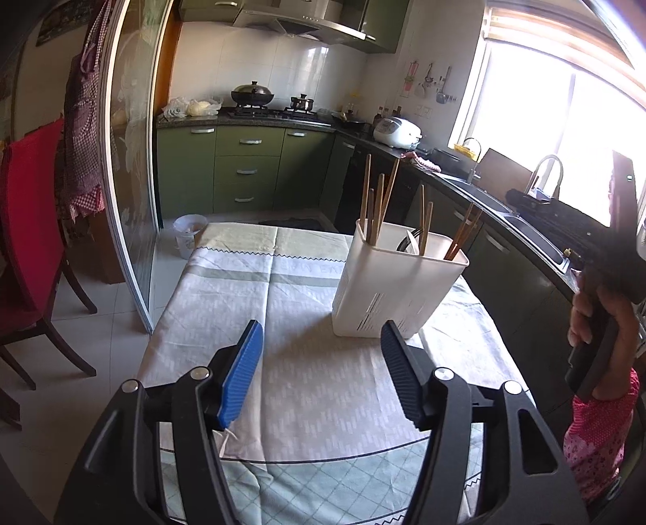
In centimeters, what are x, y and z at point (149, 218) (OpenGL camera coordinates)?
(-103.5, 28.0, -122.4)

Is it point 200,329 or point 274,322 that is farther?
point 274,322

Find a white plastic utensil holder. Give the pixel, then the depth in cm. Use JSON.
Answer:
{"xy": [398, 289], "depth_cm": 28.0}

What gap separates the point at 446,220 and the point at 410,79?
1425 millimetres

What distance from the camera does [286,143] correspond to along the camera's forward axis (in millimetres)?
1567

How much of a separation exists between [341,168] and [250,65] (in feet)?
3.880

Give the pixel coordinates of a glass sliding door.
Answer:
(129, 161)

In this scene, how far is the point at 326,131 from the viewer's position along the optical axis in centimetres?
161.8

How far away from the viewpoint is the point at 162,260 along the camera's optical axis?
4.317 ft

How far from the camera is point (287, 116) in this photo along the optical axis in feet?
5.296

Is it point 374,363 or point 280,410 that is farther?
point 374,363

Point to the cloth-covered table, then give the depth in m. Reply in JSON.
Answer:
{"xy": [306, 375], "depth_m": 0.283}

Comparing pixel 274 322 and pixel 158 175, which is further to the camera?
pixel 158 175

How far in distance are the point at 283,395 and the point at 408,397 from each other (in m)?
0.217

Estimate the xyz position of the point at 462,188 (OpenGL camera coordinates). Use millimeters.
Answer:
(781, 423, -1167)

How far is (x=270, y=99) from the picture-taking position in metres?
1.478

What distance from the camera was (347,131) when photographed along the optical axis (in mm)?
1637

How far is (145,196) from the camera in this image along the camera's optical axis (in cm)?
109.4

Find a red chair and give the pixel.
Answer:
(28, 234)

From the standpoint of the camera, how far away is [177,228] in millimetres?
1316

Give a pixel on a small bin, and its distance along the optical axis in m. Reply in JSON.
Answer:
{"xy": [187, 234], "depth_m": 1.285}

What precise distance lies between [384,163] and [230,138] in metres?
0.976
